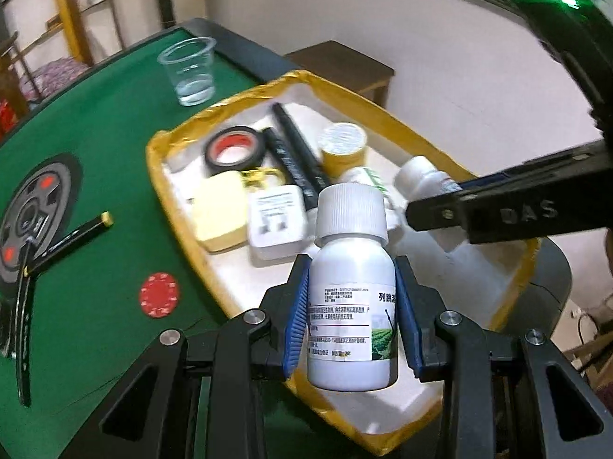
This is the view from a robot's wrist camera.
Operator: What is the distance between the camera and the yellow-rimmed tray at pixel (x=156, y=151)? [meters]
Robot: Roughly 0.219 meters
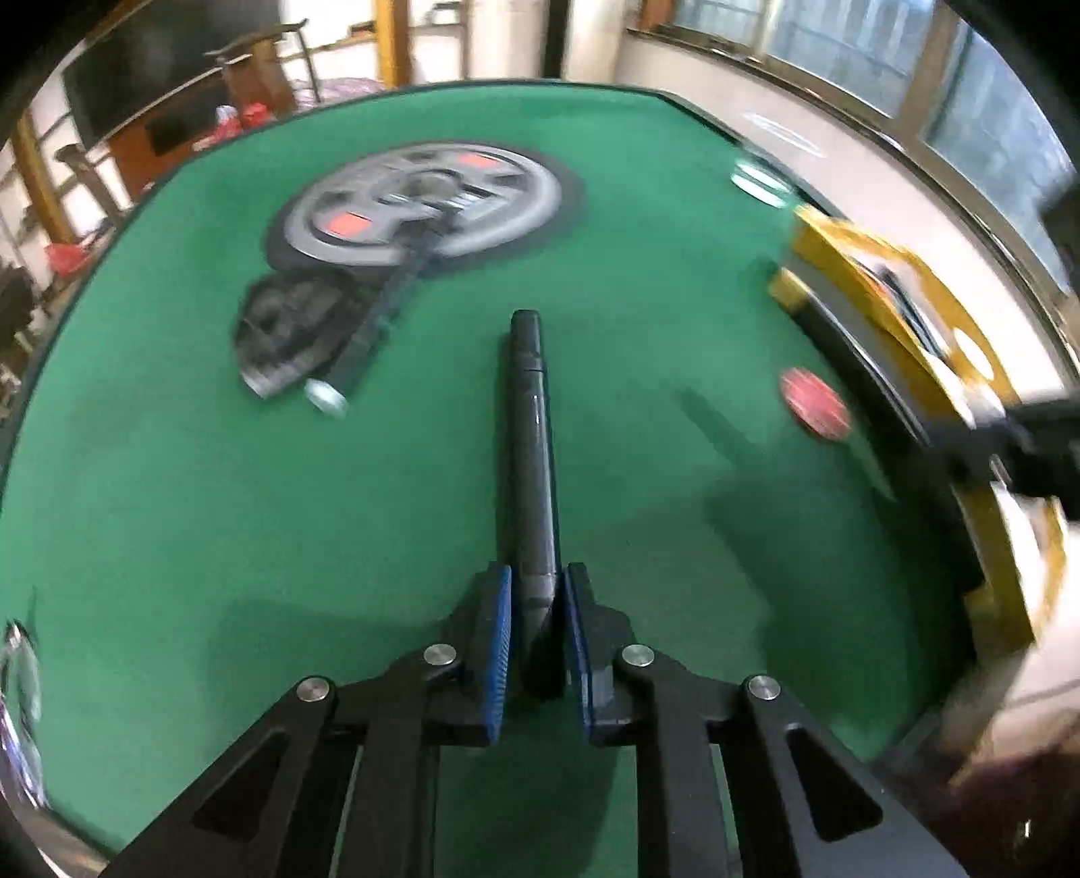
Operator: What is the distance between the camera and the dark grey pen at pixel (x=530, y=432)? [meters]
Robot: Roughly 0.139 meters
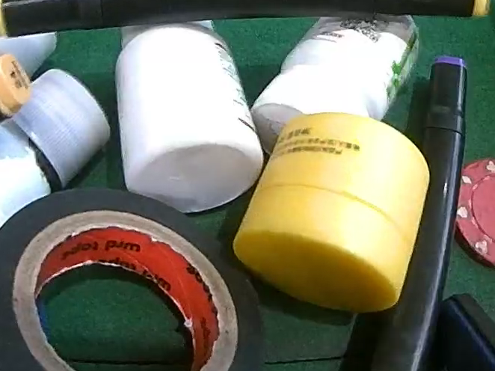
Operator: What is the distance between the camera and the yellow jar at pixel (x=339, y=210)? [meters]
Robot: Roughly 0.091 meters
